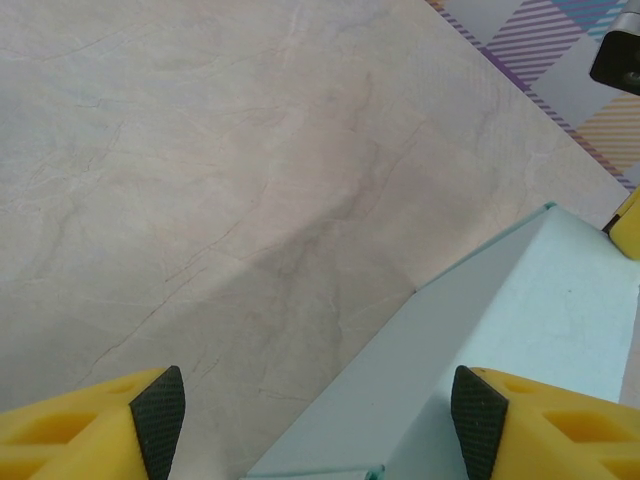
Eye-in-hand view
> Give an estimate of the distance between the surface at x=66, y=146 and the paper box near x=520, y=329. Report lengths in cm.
22.1 centimetres
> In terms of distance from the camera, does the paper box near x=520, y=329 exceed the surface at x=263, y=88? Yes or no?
no
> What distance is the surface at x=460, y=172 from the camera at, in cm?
34.5 centimetres
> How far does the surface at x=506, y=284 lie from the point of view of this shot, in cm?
13.0 centimetres
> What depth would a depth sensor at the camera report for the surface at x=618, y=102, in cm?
51.1 centimetres
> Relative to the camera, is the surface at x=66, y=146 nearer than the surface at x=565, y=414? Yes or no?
no
